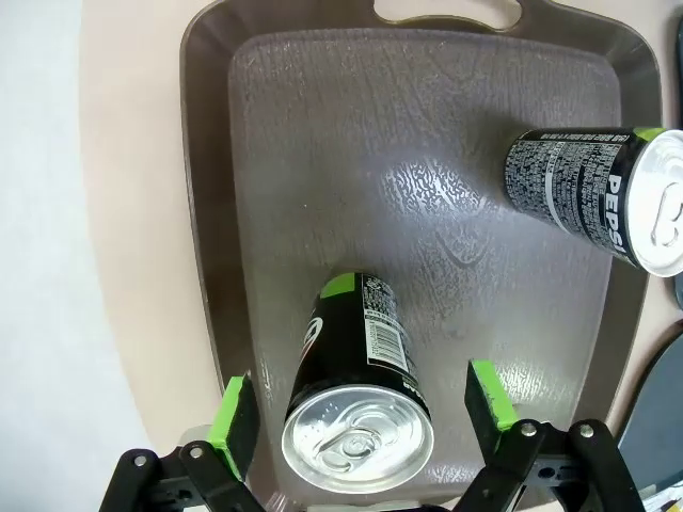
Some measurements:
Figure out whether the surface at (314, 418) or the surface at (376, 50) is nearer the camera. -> surface at (314, 418)
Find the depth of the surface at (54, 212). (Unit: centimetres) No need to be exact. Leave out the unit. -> 22
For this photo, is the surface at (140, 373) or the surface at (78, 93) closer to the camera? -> surface at (78, 93)
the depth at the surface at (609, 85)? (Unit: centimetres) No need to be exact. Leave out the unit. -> 19
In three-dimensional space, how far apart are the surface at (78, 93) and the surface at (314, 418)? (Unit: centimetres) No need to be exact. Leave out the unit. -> 24
